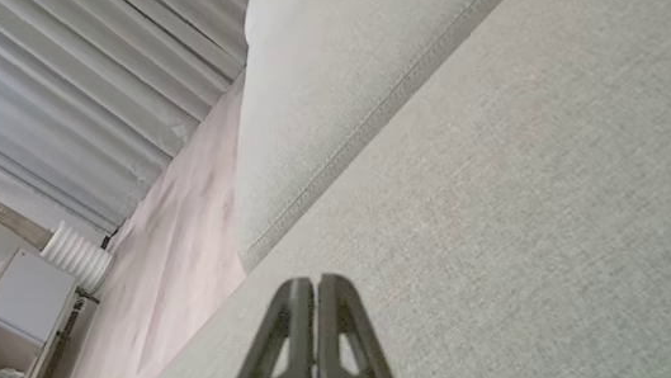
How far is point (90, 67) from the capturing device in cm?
379.4

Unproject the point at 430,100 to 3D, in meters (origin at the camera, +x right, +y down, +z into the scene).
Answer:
(0.062, -0.057, 0.419)

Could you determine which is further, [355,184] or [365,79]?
[365,79]

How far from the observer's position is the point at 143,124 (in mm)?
3972

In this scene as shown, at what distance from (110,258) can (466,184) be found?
12.143 feet

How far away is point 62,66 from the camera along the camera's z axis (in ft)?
12.393

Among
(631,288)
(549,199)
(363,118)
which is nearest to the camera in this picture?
(631,288)

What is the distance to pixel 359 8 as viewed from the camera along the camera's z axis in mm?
756

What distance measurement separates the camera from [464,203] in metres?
0.293

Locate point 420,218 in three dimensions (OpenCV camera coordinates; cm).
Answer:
(4.3, 1.6, 31.8)

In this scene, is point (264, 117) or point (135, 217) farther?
point (135, 217)

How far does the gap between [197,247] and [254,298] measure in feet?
6.141

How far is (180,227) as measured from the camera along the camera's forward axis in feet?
8.742

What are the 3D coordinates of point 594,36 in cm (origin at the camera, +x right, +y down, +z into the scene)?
(11.9, -7.0, 30.0)

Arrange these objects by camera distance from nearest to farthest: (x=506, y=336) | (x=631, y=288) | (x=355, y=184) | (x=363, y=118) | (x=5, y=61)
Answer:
(x=631, y=288), (x=506, y=336), (x=355, y=184), (x=363, y=118), (x=5, y=61)

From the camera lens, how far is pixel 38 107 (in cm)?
385.9

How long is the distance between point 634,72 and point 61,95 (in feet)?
13.306

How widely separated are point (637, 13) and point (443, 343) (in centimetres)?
16.8

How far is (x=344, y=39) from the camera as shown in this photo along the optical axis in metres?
0.727

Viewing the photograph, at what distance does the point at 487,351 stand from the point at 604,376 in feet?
0.153

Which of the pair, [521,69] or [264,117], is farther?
[264,117]

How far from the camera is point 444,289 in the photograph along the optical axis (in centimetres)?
26.6

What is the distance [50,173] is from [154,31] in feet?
3.890
